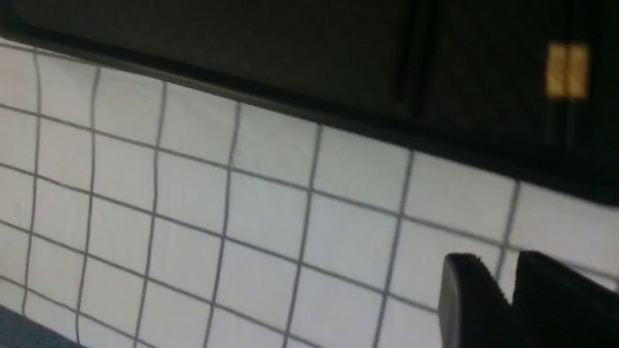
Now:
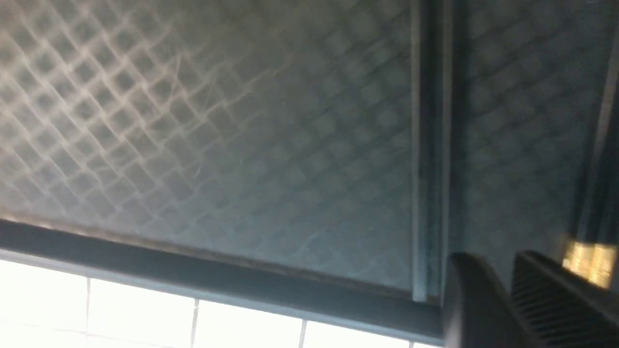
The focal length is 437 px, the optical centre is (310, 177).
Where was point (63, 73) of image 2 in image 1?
out of view
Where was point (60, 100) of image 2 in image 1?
out of view
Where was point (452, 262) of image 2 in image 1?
on the gripper
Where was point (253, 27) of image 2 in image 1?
out of view
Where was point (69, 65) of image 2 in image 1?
out of view
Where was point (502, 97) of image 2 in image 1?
out of view
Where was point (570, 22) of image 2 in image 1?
out of view
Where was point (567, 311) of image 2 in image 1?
on the gripper
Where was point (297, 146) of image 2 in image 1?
out of view
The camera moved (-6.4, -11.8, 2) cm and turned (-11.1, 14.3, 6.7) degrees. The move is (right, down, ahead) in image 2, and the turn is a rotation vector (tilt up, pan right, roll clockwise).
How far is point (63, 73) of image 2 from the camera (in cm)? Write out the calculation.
In image 1: out of view, so can't triangulate
Depth ≈ 16.4 cm
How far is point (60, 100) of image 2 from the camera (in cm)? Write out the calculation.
In image 1: out of view, so can't triangulate
Depth ≈ 16.7 cm
